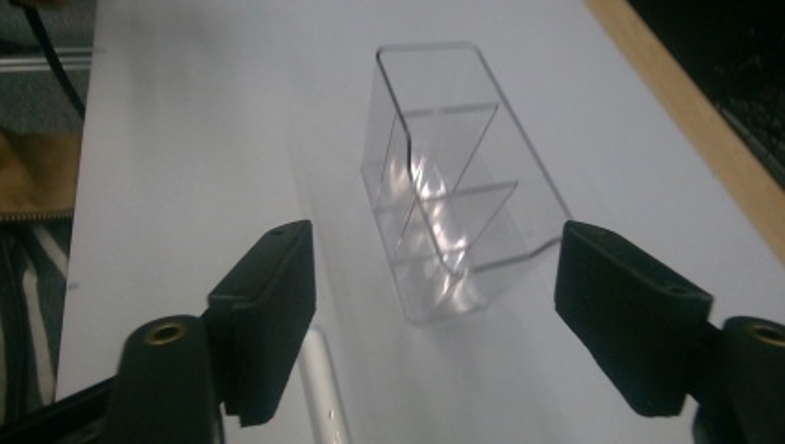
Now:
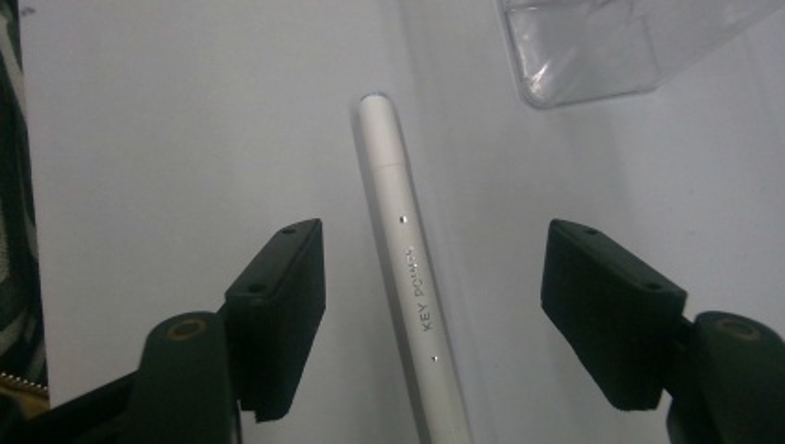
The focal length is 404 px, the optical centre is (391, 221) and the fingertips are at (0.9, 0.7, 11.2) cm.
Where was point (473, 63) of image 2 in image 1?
[372, 299]
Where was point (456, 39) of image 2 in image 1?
[361, 284]
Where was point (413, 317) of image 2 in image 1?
out of view
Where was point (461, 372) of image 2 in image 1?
out of view
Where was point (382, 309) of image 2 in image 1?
out of view
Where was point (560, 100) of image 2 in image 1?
[429, 319]
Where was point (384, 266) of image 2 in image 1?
out of view
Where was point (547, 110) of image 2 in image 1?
[422, 325]
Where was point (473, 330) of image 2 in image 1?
out of view
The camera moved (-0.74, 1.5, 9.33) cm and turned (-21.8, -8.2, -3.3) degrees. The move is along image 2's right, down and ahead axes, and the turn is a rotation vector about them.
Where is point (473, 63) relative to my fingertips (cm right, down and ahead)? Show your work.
Match in image 1: (372, 299)
Lens distortion: small
With the camera's turn undone = (372, 299) rotated by (21.8, 8.2, 3.3) degrees = (431, 144)
Disparity in y = 144 - 63 = 81 px
Pixels from centre = 144 - 221 = -77 px
Depth = (focal length · move down - pixels from centre · move ahead) / disparity = (404 · 1.5 - (-77) · 9.33) / 81 = (606 - (-718.41)) / 81 = 1324.41 / 81 = 16.4 cm
Right of the camera = (x - centre x) · depth / focal length = (473 - 391) · 16.4 / 404 = 3.3 cm
Down from the camera = (y - centre y) · depth / focal length = (63 - 221) · 16.4 / 404 = -6.4 cm
Offset = (right, down, depth) - fingertips = (3.3, -6.4, 16.4) - (0.9, 0.7, 11.2) = (2.4, -7.1, 5.2) cm
If I closed now, would that point be between the fingertips? no
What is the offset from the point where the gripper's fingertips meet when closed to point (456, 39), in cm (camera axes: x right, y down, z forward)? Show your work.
Match in image 1: (361, 284)
Lens distortion: small
With the camera's turn undone = (361, 284) rotated by (21.8, 8.2, 3.3) degrees = (420, 128)
Disparity in y = 128 - 39 = 89 px
Pixels from centre = 128 - 221 = -93 px
Depth = (focal length · move down - pixels from centre · move ahead) / disparity = (404 · 1.5 - (-93) · 9.33) / 89 = (606 - (-867.69)) / 89 = 1473.69 / 89 = 16.6 cm
Right of the camera = (x - centre x) · depth / focal length = (456 - 391) · 16.6 / 404 = 2.7 cm
Down from the camera = (y - centre y) · depth / focal length = (39 - 221) · 16.6 / 404 = -7.5 cm
Offset = (right, down, depth) - fingertips = (2.7, -7.5, 16.6) - (0.9, 0.7, 11.2) = (1.8, -8.2, 5.4) cm
If I closed now, would that point be between the fingertips? no
